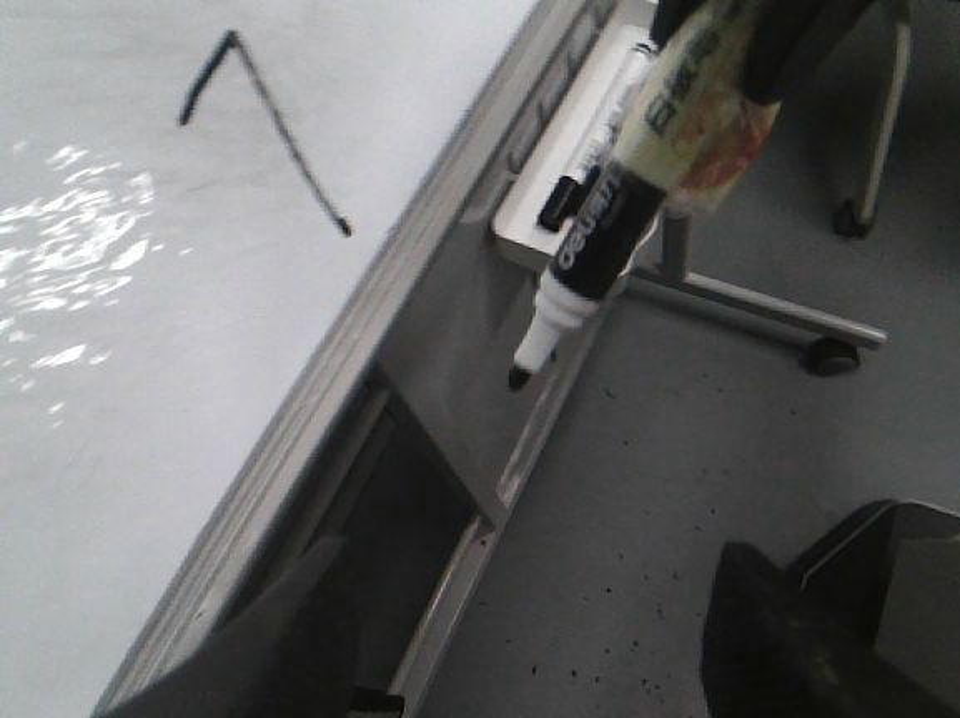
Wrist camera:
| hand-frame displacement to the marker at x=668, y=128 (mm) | 28 to the right, 59 up, 69 forward |
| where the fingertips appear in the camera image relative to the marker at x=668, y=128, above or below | below |
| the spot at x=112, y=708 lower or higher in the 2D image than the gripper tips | lower |
